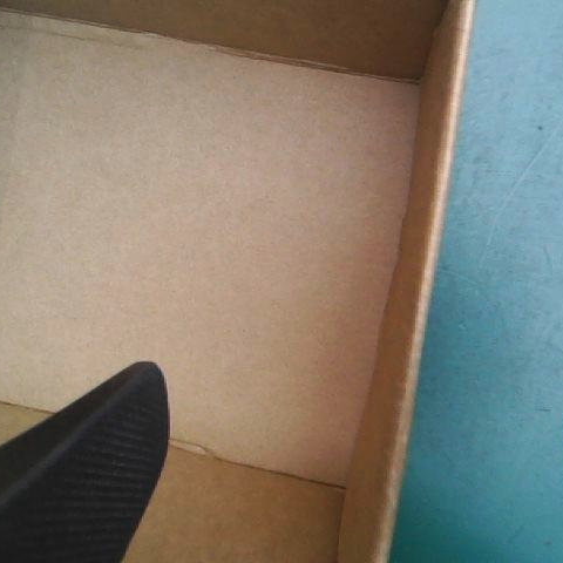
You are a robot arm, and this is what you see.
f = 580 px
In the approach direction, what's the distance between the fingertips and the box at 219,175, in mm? 153 millimeters
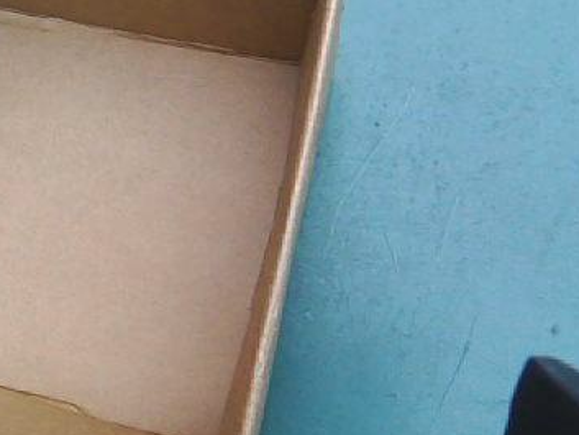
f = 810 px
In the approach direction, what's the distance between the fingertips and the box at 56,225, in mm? 248 millimeters
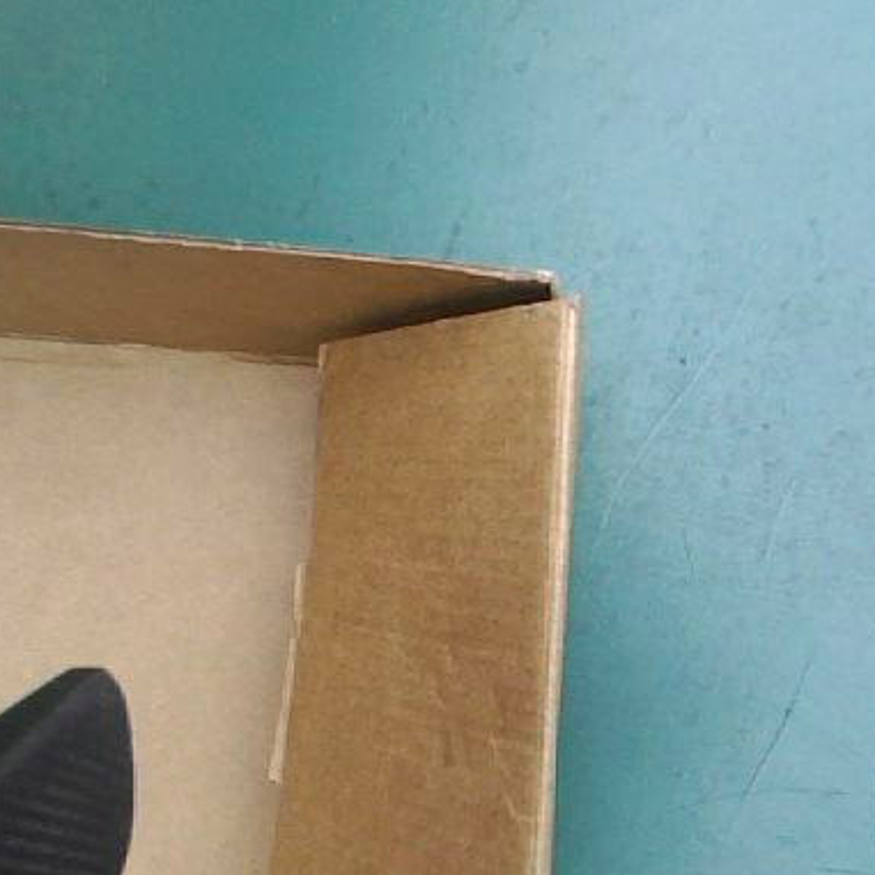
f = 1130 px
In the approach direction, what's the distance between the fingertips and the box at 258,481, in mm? 217 millimeters
